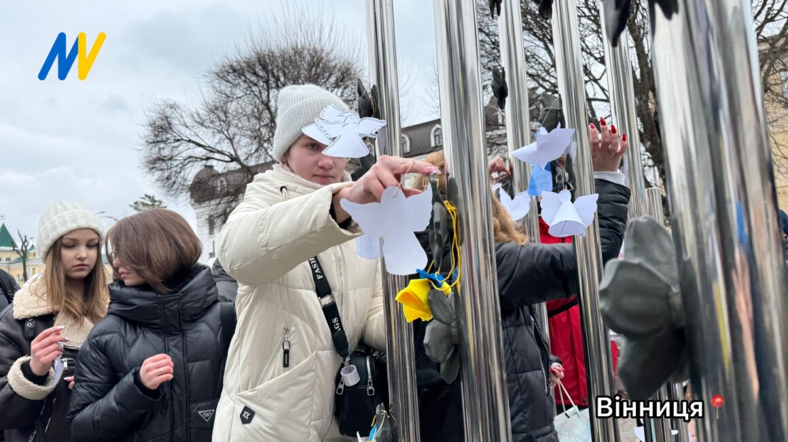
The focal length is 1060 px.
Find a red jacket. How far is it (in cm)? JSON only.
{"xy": [569, 337], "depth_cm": 414.1}
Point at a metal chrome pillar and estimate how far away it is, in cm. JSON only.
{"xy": [634, 159], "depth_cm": 233.4}
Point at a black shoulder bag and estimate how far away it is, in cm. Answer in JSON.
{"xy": [364, 363], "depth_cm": 273.3}
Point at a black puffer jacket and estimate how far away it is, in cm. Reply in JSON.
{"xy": [533, 288], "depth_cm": 274.7}
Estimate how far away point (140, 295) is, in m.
3.44
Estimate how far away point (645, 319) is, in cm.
137.6
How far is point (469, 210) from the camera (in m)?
1.72
